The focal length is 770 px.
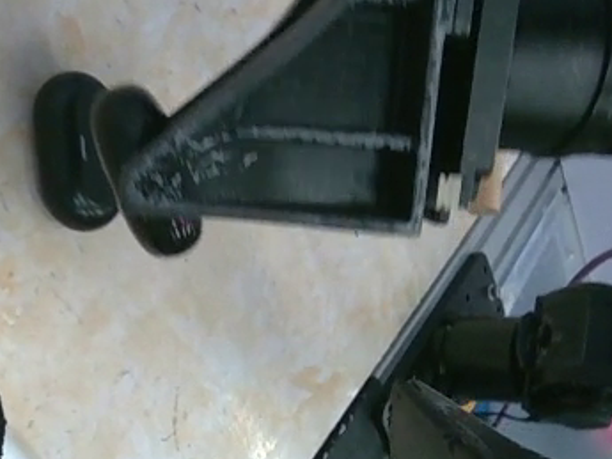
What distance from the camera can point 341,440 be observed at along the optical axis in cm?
48.4

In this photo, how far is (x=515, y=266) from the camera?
2.342 ft

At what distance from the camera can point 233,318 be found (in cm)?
41.3

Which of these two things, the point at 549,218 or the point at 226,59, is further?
the point at 549,218

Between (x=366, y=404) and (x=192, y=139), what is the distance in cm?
34.0

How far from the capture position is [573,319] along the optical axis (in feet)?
1.64

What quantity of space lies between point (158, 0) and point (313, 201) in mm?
213

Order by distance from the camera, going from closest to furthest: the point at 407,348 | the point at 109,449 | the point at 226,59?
the point at 109,449
the point at 226,59
the point at 407,348

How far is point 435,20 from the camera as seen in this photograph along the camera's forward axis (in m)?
0.20

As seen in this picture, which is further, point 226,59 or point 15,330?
point 226,59

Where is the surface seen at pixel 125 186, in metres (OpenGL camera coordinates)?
(-0.050, 0.012, -0.207)

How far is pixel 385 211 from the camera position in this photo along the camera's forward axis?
8.53 inches

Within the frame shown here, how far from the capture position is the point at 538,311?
1.760 feet

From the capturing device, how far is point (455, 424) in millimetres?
120

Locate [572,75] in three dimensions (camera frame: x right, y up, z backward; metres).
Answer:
(0.074, 0.043, -0.235)

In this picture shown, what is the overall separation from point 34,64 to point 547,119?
207 mm

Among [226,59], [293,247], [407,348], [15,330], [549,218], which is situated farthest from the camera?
[549,218]

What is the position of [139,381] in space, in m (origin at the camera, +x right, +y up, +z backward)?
(-0.080, -0.073, -0.355)

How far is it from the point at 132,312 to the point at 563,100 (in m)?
0.21

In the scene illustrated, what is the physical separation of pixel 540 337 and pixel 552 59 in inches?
12.60

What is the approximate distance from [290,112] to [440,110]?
1.69 inches

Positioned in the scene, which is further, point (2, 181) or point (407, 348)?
point (407, 348)

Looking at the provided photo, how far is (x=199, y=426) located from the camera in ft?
1.26
